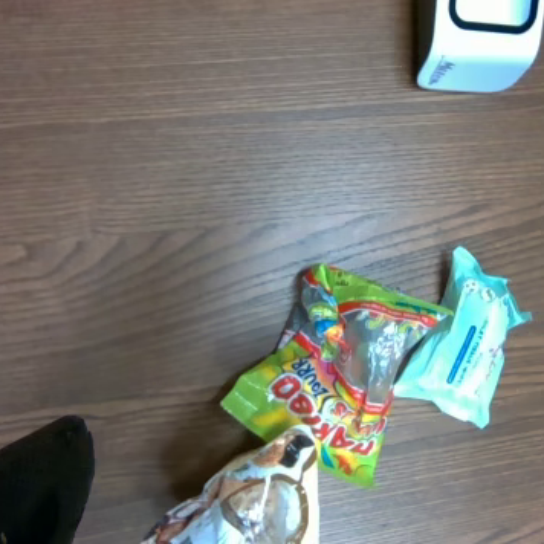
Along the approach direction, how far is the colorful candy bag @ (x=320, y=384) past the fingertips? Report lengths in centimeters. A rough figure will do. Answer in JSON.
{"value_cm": 22}
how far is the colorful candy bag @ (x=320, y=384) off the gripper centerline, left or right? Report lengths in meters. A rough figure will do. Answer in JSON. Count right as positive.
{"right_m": -0.02}
